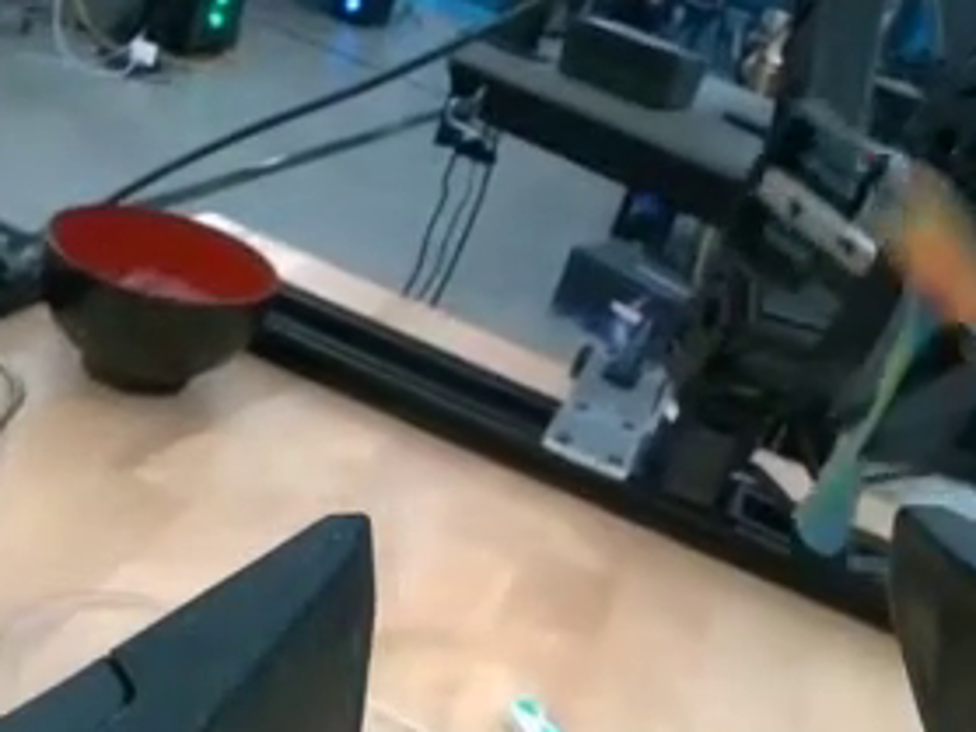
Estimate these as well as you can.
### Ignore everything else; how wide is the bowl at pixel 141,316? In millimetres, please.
100 mm

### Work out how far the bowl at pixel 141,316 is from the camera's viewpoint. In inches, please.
20.5 in

